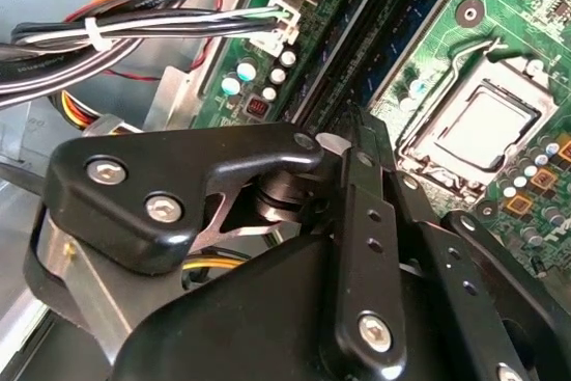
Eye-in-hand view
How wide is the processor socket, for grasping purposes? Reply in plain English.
About 0.068 metres, judging by the image.

